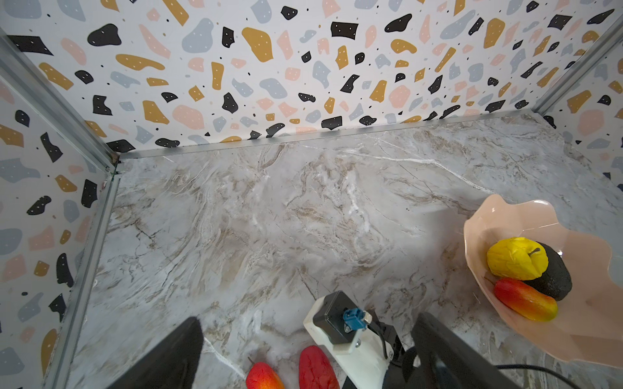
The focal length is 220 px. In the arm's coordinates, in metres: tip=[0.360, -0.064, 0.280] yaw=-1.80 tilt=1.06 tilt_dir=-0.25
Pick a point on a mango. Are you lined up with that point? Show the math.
Mango: at (535, 305)
Where the gripper would land, going straight down: (296, 353)
Offset right in the image ≈ 0.354 m
Offset up in the image ≈ 0.052 m
Image right, in the arm's axes = (cos(yaw), sin(yaw)) = (cos(-1.80), sin(-1.80)) = (-0.227, -0.974)
Image up, in the arm's axes = (-sin(yaw), cos(yaw)) = (0.974, -0.227)
Move = offset right × image right + offset up × image up = 0.354 × (-0.227, -0.974) + 0.052 × (0.974, -0.227) = (-0.030, -0.357) m
Goal = tip + move = (0.360, -0.064) + (-0.030, -0.357) = (0.330, -0.421) m
Length of the move = √((-0.030)² + (-0.357)²) = 0.358 m
Lined up (within 0.02 m)? 0.358 ≥ 0.02, so no
